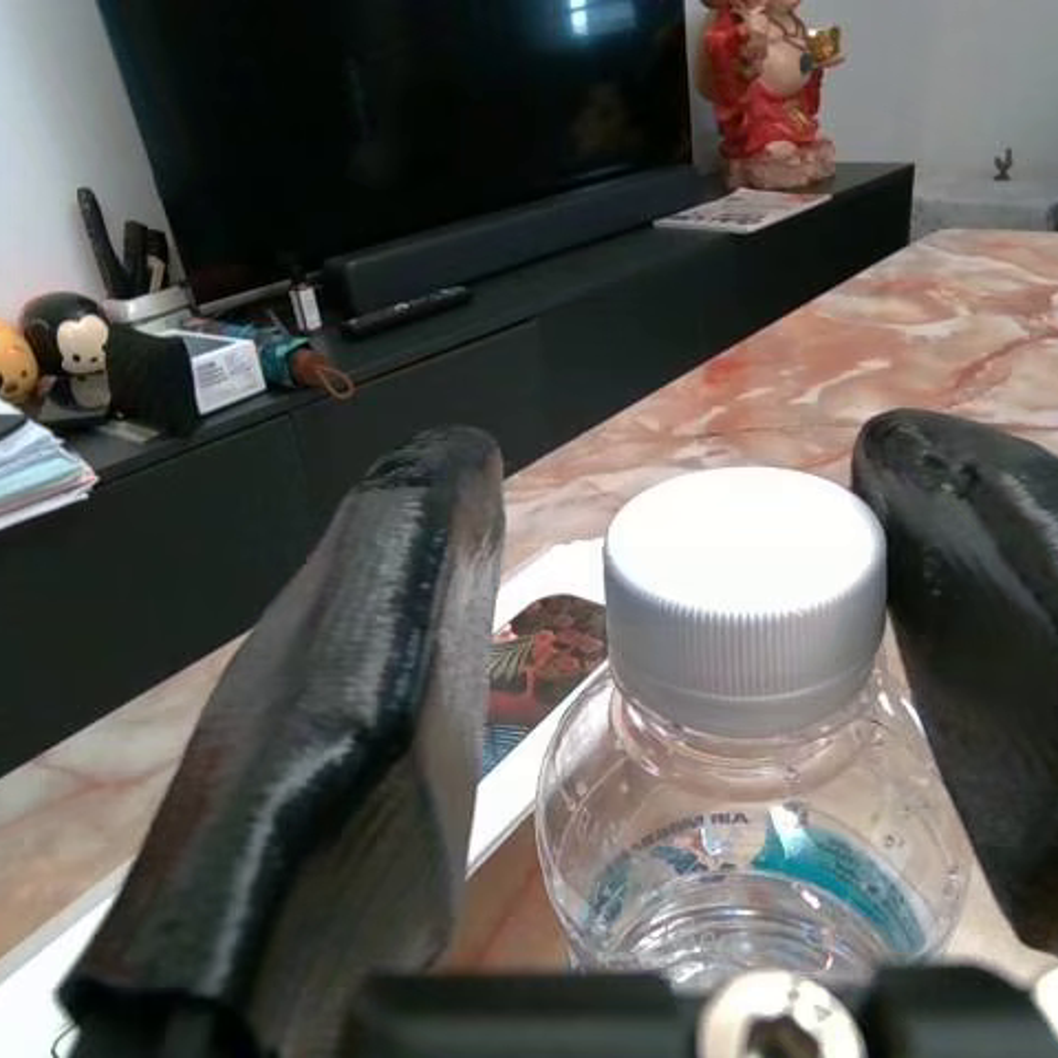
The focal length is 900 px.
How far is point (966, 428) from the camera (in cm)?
8.6
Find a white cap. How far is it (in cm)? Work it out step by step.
Pixel: (743, 571)
Opposite edges: (607, 601), (884, 601)
Apparent span = 884 - 607 = 277 px
True span ~ 2.6 cm
Distance from the camera = focal length * true span / apparent span = 900 * 2.6 / 277 = 8.4 cm
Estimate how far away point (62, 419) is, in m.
1.036
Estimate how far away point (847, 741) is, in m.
0.086
